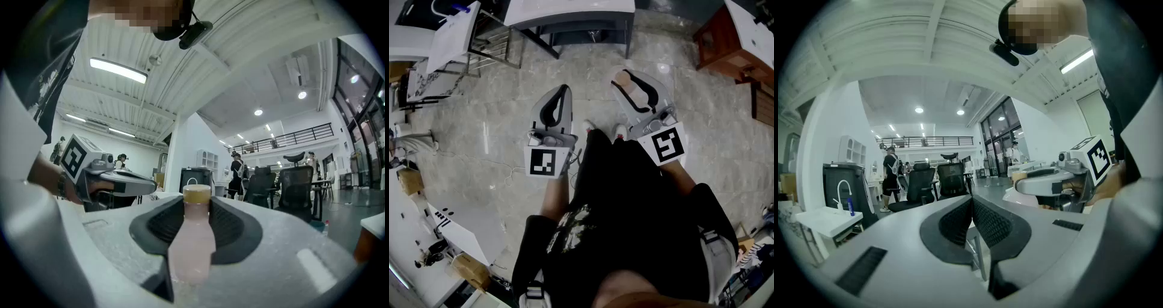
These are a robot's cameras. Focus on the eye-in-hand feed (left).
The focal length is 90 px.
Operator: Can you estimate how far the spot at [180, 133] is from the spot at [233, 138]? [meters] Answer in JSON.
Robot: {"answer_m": 7.512}
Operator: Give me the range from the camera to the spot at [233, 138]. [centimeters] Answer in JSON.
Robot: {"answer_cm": 837.6}
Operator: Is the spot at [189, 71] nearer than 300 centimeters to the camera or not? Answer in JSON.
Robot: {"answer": true}
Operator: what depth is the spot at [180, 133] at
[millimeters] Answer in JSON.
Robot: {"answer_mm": 2156}
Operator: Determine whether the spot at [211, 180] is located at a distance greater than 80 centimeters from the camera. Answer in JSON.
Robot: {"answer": true}
